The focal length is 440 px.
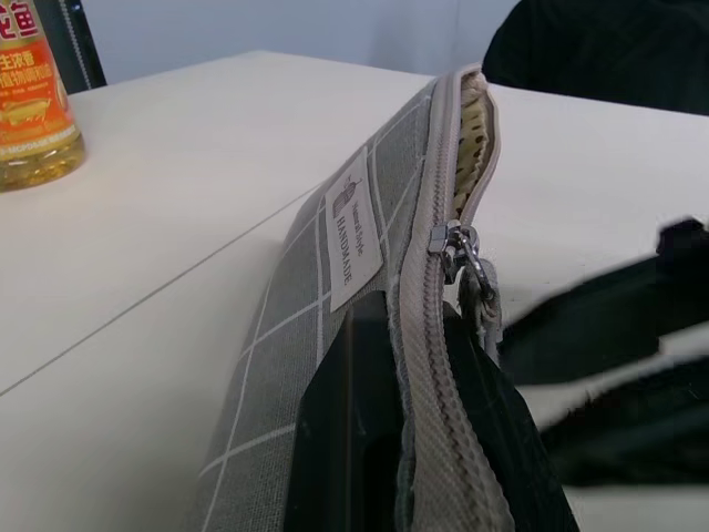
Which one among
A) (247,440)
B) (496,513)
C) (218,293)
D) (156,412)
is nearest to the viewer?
(496,513)

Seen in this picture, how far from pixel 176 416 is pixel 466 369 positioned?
0.134m

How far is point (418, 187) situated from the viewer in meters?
0.104

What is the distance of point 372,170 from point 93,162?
0.331 meters

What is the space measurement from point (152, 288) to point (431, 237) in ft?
0.627

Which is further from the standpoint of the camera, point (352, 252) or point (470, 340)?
point (352, 252)

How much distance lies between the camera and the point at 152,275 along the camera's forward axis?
0.795 feet

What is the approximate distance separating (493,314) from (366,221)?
0.058 meters

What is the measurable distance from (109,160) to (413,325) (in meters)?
0.393

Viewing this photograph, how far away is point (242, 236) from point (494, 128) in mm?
188

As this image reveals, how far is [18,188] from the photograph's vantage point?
1.084 feet

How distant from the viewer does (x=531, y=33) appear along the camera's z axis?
819 mm

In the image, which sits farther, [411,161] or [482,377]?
[411,161]

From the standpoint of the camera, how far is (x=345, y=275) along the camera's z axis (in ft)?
0.404

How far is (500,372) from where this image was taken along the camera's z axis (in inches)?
2.83

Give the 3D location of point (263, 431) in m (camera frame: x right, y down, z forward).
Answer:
(-0.024, 0.042, 0.114)

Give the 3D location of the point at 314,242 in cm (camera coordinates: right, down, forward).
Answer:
(-1.4, -1.0, 15.6)

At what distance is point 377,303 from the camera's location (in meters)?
0.083

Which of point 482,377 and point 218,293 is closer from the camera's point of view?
point 482,377

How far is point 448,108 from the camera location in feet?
0.399

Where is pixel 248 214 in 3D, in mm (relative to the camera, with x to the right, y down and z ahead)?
(-72, -37, 298)

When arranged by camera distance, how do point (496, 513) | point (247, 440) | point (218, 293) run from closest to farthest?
point (496, 513) < point (247, 440) < point (218, 293)

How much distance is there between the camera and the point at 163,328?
8.17 inches
